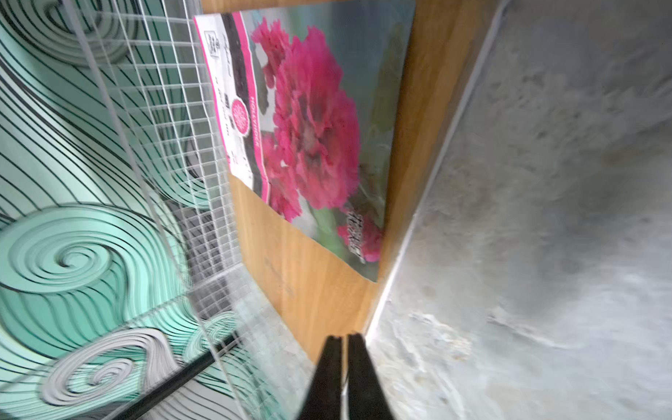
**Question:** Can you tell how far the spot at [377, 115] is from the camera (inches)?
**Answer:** 3.6

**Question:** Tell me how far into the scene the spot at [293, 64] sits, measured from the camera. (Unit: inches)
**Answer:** 4.5

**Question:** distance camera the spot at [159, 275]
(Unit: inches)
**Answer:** 18.2

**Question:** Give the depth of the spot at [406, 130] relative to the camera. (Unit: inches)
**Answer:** 3.4

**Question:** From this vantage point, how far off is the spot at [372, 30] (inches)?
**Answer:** 3.2

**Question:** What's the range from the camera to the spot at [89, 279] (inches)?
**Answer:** 14.9

